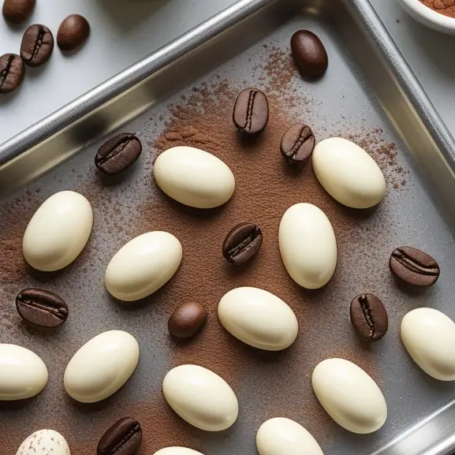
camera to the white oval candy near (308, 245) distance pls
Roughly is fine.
34 cm
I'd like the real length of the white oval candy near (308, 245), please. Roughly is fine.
2 cm
